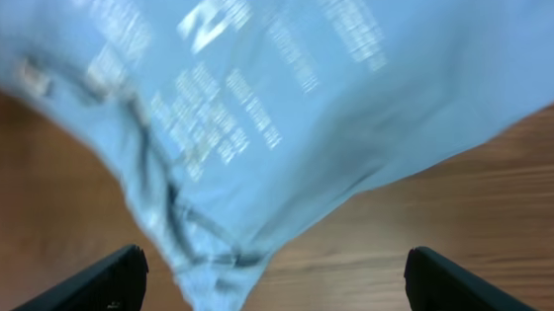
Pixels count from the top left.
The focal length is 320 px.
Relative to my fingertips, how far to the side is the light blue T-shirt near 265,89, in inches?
It's 0.4in to the left.
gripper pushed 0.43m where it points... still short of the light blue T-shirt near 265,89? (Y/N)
N.
